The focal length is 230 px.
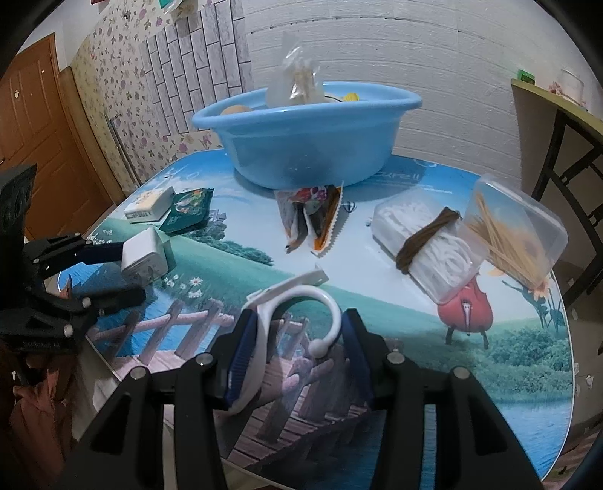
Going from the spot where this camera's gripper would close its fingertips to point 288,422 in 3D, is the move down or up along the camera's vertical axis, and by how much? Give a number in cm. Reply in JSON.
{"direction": "down", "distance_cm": 4.7}

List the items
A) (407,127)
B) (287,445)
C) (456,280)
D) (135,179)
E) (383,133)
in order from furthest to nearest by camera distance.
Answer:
1. (135,179)
2. (407,127)
3. (383,133)
4. (456,280)
5. (287,445)

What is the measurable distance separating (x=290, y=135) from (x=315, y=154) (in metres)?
0.03

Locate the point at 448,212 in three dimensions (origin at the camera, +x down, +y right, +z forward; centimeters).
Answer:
(-3.0, 10.5, 13.6)

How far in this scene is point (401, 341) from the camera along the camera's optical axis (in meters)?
0.12

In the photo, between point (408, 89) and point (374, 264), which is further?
point (408, 89)

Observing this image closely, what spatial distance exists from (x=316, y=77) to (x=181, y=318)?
0.691ft

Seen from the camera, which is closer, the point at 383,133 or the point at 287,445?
the point at 287,445

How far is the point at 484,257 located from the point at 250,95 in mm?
350

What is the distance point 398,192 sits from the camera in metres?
0.22

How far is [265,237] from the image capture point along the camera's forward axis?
18.8 centimetres

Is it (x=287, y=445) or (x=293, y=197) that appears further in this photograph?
(x=293, y=197)

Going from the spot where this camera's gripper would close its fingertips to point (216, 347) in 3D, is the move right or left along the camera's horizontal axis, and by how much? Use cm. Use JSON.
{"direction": "left", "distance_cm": 3.4}

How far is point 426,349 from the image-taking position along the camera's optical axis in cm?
10.9

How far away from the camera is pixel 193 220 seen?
20.8 cm

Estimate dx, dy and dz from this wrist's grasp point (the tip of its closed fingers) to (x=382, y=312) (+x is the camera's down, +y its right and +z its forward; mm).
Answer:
(-2, 49, 1)

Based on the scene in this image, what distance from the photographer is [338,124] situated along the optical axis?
150 mm

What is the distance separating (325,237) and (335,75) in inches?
27.67

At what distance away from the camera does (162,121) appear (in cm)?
91.5

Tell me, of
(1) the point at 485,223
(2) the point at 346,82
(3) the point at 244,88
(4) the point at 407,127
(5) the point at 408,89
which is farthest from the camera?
(3) the point at 244,88

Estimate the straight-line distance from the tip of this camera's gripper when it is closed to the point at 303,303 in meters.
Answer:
0.01

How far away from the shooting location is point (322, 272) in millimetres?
153

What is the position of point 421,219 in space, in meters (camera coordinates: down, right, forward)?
(-0.024, 0.083, 0.140)

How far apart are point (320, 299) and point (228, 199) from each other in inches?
6.32

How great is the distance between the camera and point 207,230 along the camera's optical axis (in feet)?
0.68

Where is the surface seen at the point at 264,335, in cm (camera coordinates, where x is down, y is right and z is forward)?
(4.4, -1.9, 11.9)

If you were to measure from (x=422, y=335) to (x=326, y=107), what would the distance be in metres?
0.15
